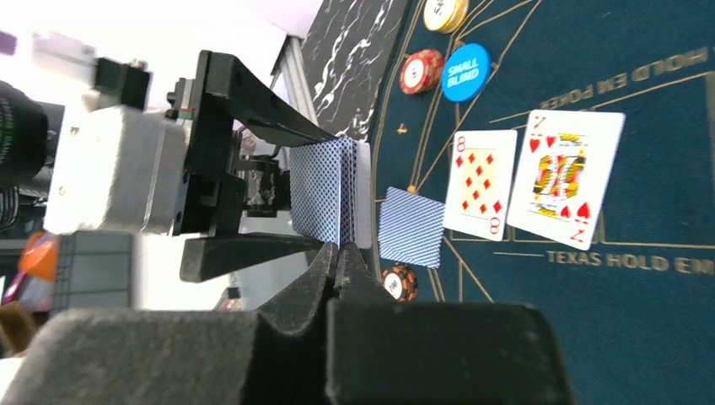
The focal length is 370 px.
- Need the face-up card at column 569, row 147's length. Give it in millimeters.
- Looks like 88mm.
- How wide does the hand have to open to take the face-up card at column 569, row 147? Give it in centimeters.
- Around 6cm, I'd say.
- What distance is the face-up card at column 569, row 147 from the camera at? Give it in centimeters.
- 25cm.
